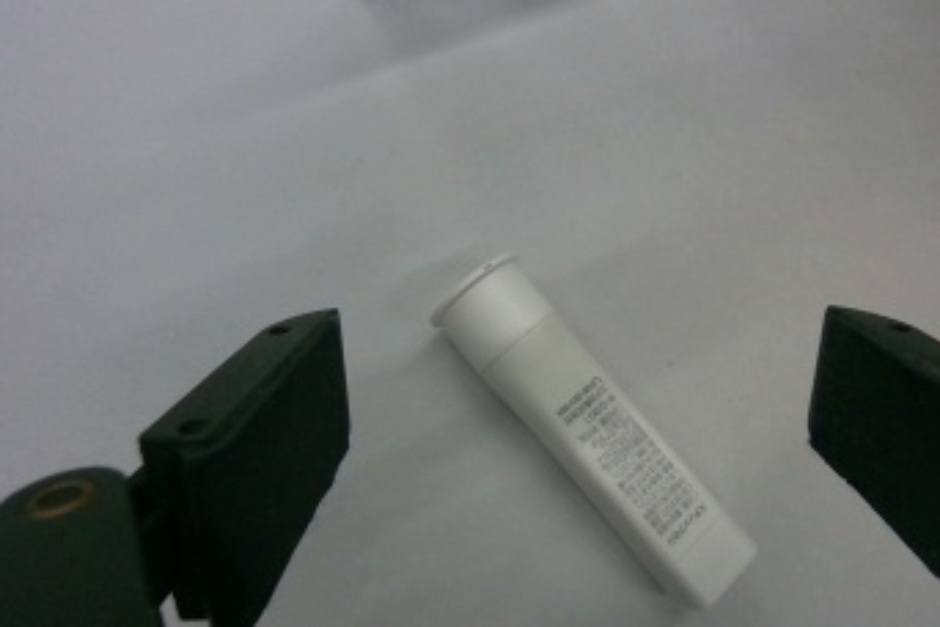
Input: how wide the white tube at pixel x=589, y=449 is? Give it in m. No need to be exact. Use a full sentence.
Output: In reality, the white tube at pixel x=589, y=449 is 0.02 m wide.
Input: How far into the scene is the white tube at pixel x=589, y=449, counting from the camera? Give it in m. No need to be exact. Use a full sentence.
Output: The depth of the white tube at pixel x=589, y=449 is 0.13 m.
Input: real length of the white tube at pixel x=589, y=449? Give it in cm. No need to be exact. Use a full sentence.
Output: The span of the white tube at pixel x=589, y=449 along its longest direction is 9 cm.
